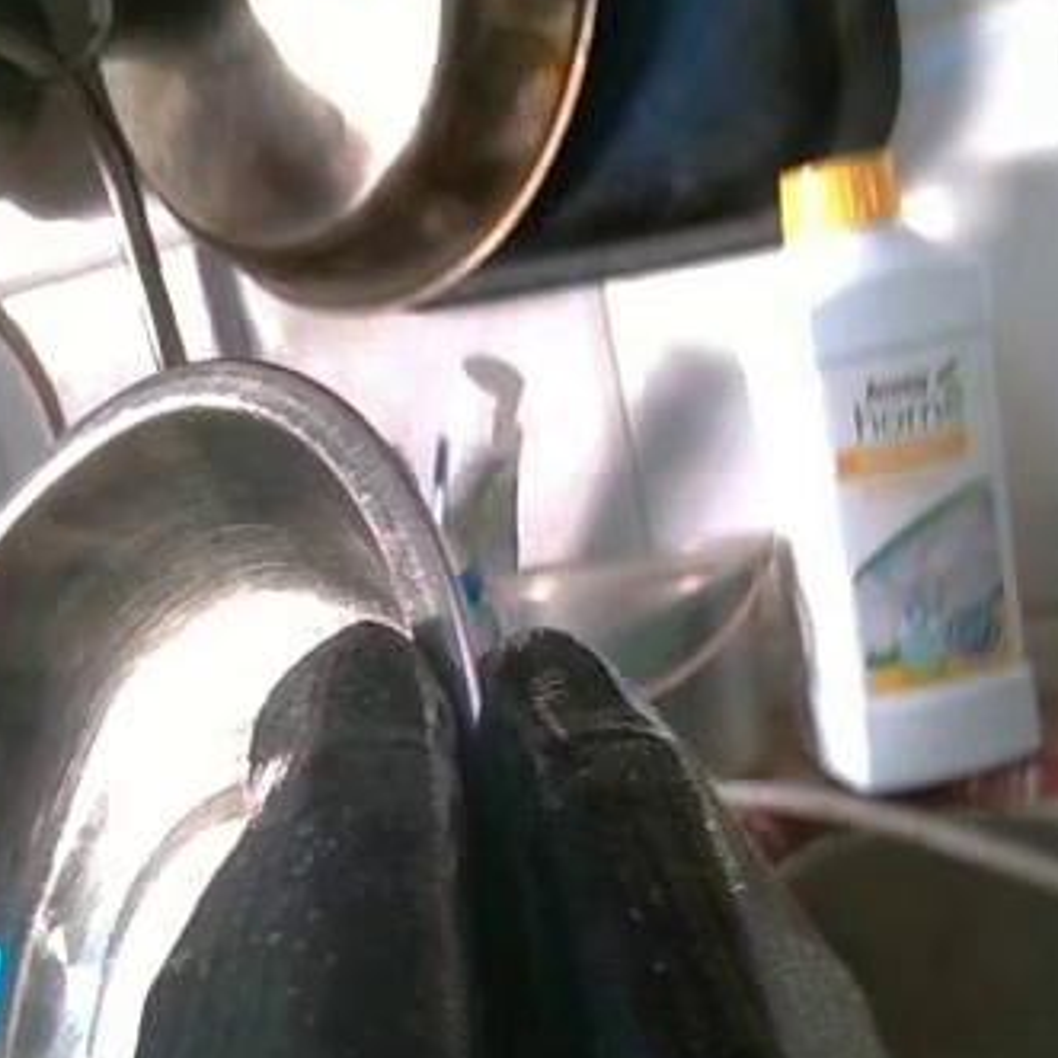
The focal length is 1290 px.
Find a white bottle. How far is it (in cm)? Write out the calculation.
Position in the image: (871, 385)
Edges: (846, 160), (923, 785)
Size in the image = sqrt((923 - 846)^2 + (785 - 160)^2) = 630 px
Physical size: about 22.2 cm
Distance = focal length * physical size / size in the image = 1290 * 22.2 / 630 = 45.5 cm
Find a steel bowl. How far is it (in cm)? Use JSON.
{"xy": [33, 826], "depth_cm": 20.5}
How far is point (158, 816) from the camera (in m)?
0.190
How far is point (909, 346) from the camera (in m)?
0.431
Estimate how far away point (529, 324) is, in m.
0.583
